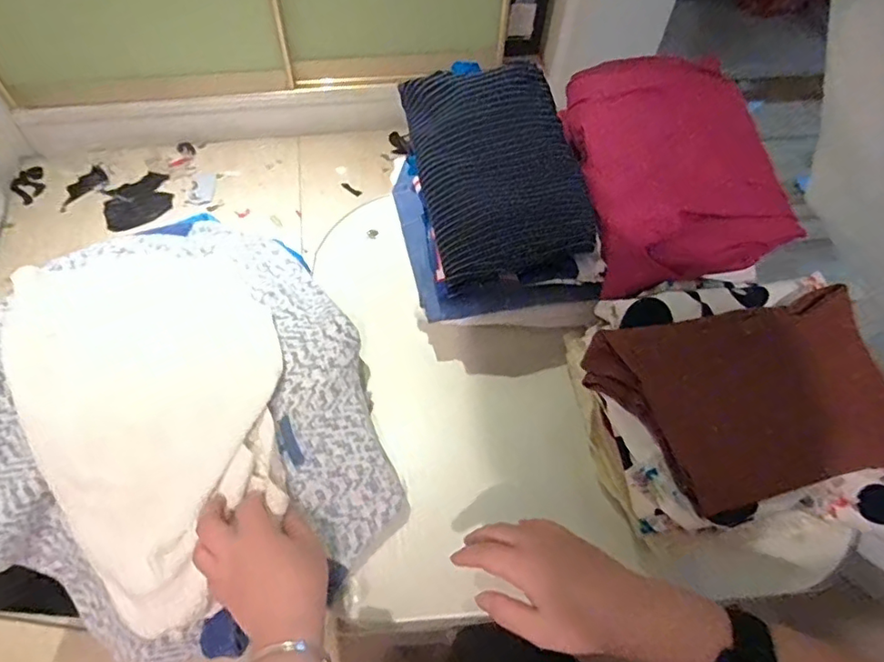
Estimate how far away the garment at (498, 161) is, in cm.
58.2
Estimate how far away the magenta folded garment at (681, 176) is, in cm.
58.0
